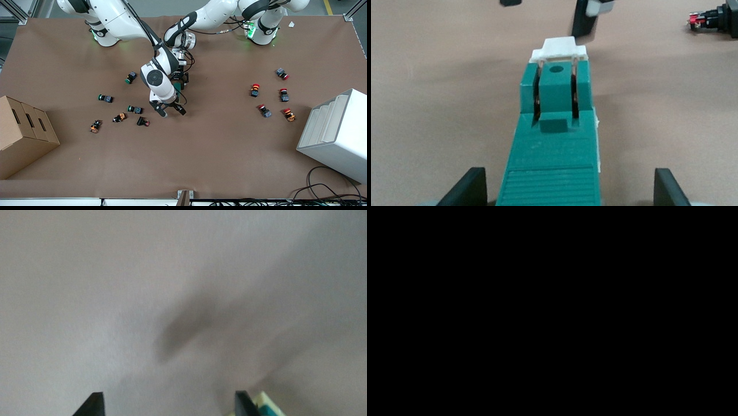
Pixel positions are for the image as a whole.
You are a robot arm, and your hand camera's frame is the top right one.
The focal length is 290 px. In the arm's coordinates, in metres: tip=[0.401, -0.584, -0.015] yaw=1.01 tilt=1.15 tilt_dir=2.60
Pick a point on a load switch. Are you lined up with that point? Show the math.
Load switch: pixel (550, 170)
Spot straight below the gripper: (569, 184)
Error right in the picture ≈ -0.004 m
Error up in the picture ≈ -0.022 m, ignoring height (the point only appears above the landing spot because of the viewpoint)
Picture right, in the arm's axes = (cos(yaw), sin(yaw)) = (cos(1.01), sin(1.01)) = (0.532, 0.847)
Picture up, in the arm's axes = (-sin(yaw), cos(yaw)) = (-0.847, 0.532)
Move = error right × picture right + error up × picture up = -0.004 × (0.532, 0.847) + (-0.022) × (-0.847, 0.532) = (0.017, -0.015) m
Target = tip + move = (0.401, -0.584) + (0.017, -0.015) = (0.418, -0.599) m
Length of the move = √(0.017² + (-0.015)²) = 0.023 m
Lined up (within 0.02 m)? 0.023 ≥ 0.02, so no
